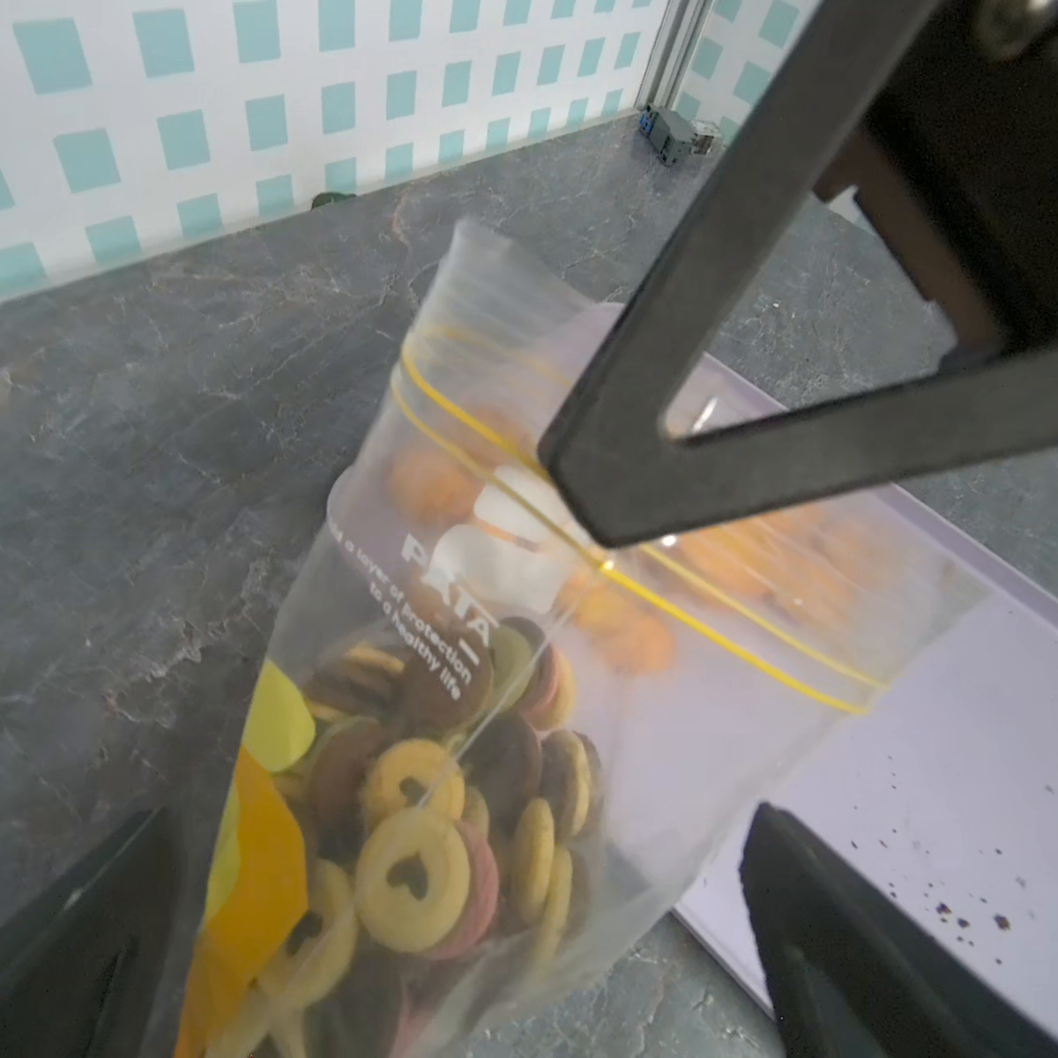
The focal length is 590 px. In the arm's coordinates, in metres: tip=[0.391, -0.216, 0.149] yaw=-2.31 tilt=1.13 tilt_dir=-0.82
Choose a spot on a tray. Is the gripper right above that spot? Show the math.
Tray: at (1018, 795)
Going straight down, the gripper lands at: (400, 927)
Gap right in the picture ≈ 0.271 m
Gap up in the picture ≈ 0.047 m
Picture right, in the arm's axes = (cos(yaw), sin(yaw)) = (cos(-2.31), sin(-2.31)) = (-0.674, -0.739)
Picture up, in the arm's axes = (-sin(yaw), cos(yaw)) = (0.739, -0.674)
Move = gap right · picture right + gap up · picture up = 0.271 · (-0.674, -0.739) + 0.047 · (0.739, -0.674) = (-0.148, -0.232) m
Target = tip + move = (0.391, -0.216) + (-0.148, -0.232) = (0.243, -0.448) m
Distance to move = √((-0.148)² + (-0.232)²) = 0.275 m
Lined up (within 0.02 m)? 0.275 ≥ 0.02, so no
